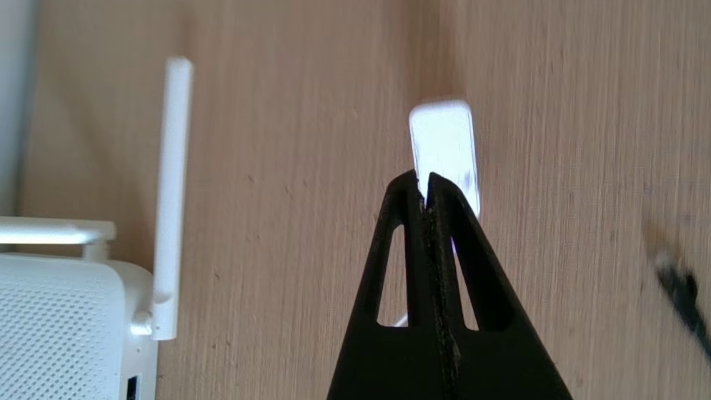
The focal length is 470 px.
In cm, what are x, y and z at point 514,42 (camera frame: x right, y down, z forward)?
(9.1, -9.0, 26.2)

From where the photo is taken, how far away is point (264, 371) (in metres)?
0.279

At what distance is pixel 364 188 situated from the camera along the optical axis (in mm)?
275

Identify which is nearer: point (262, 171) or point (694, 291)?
point (694, 291)

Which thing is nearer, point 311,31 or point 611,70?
point 611,70

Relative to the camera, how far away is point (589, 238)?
23.8 cm

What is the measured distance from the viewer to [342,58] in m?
0.291

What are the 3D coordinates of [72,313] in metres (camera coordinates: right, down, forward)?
(-0.167, 0.068, 0.283)

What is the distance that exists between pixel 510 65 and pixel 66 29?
32.2cm

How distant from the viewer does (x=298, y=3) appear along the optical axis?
307 mm

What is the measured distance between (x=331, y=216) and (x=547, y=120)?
134 millimetres

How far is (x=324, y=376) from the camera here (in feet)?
0.883

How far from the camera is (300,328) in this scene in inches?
10.88

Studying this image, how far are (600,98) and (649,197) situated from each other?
0.058 m

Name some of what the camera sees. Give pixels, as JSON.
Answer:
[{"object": "adapter", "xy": [442, 137]}]

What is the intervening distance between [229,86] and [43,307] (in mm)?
176

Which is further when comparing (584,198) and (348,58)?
(348,58)

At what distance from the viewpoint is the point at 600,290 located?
235mm
